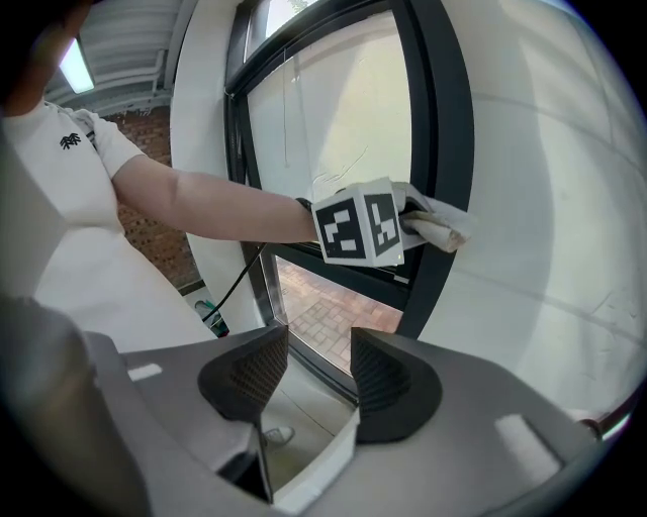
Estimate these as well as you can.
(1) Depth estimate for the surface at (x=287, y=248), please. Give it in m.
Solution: roughly 0.546 m
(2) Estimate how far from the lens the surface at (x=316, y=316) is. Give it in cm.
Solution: roughly 143.2 cm
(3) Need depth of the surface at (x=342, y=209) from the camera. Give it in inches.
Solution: roughly 5.0 in
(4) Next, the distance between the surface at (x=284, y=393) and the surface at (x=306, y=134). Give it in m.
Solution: roughly 1.319 m
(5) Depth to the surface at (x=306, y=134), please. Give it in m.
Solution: roughly 0.442 m
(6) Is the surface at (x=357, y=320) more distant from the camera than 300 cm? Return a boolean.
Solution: false
